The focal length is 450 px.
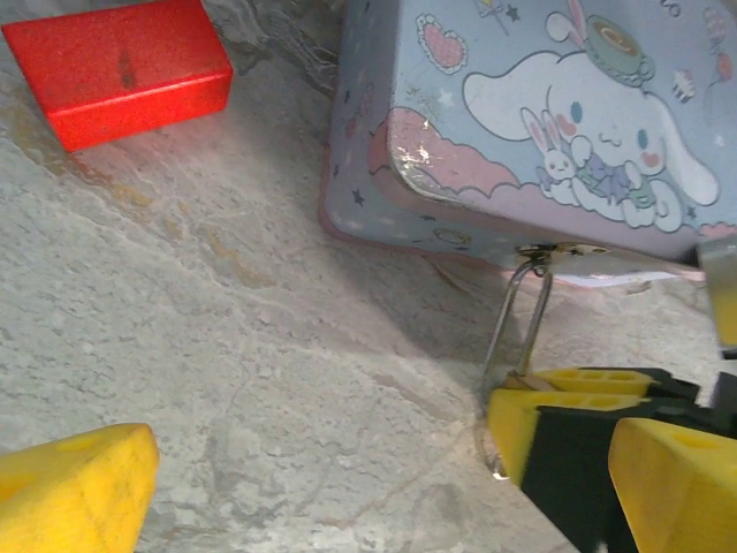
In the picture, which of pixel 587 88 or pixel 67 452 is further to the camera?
pixel 587 88

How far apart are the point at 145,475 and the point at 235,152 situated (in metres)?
0.13

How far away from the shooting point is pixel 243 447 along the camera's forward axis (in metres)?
0.17

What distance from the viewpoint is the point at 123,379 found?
0.16m

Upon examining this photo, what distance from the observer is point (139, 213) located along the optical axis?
16.6 cm

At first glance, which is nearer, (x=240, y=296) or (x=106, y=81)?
(x=106, y=81)

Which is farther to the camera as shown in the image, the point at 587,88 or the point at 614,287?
the point at 614,287

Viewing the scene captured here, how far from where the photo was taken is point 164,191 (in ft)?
0.56

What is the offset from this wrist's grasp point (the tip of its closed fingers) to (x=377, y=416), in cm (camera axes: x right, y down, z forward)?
(0.0, 2.5, 10.1)

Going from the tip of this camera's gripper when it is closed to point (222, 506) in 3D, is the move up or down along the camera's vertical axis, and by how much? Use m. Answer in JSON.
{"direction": "down", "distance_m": 0.049}

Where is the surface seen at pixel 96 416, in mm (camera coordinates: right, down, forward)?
(-95, 47, 152)

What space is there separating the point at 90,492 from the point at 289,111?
0.16 meters

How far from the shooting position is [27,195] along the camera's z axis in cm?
15.2

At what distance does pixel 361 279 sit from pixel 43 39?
134mm

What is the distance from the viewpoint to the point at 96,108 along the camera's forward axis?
140 mm

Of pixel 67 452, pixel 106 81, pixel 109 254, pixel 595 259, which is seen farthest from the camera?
pixel 595 259

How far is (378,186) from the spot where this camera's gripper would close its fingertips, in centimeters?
7.6

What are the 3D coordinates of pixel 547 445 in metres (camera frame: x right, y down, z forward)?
(0.065, 0.063, 0.169)

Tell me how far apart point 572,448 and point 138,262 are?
172mm

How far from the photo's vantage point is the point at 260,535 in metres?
0.17

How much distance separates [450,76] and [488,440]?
0.16m

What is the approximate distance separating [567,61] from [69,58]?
165 mm

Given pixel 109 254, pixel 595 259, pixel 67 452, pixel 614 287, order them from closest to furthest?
1. pixel 67 452
2. pixel 109 254
3. pixel 595 259
4. pixel 614 287

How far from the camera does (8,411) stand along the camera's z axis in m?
0.14

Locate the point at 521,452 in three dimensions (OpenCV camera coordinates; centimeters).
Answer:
(5.8, 6.9, 17.8)

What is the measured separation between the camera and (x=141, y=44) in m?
0.14

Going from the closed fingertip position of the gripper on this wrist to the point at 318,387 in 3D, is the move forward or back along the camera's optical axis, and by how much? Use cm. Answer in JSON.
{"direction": "forward", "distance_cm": 9.2}
